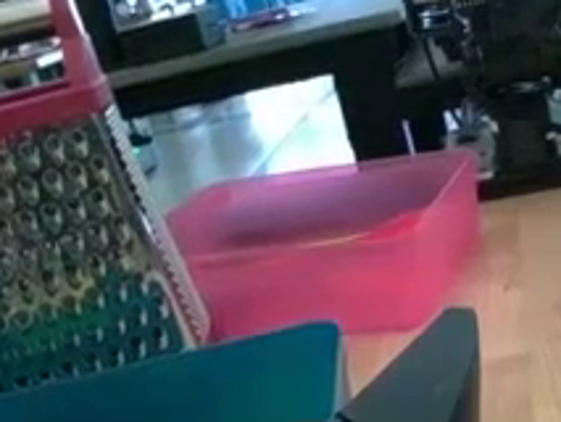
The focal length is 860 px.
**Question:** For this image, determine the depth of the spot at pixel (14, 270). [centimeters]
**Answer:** 48.2

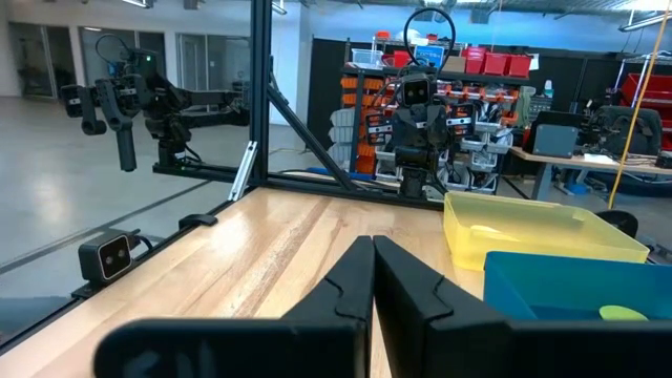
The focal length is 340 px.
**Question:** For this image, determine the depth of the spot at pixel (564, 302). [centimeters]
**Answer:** 41.8

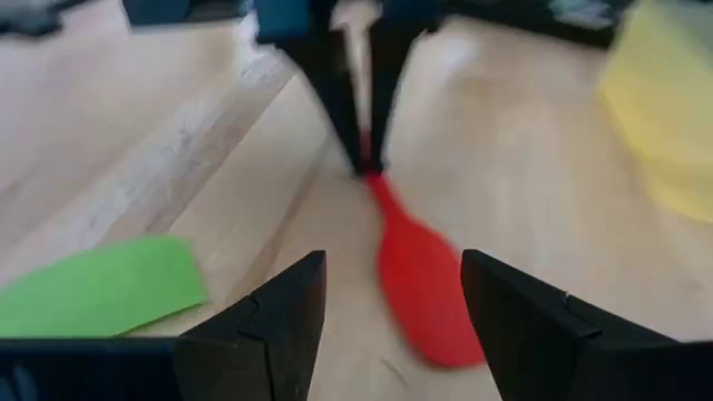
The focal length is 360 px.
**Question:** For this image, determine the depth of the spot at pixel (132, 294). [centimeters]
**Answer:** 12.5

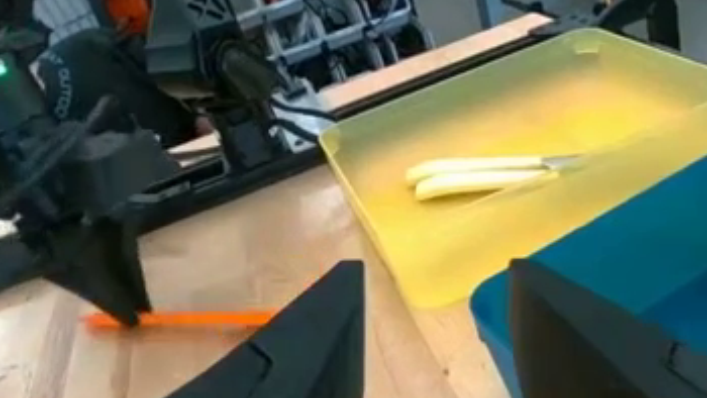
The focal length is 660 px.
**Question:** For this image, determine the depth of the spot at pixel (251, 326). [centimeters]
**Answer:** 45.0

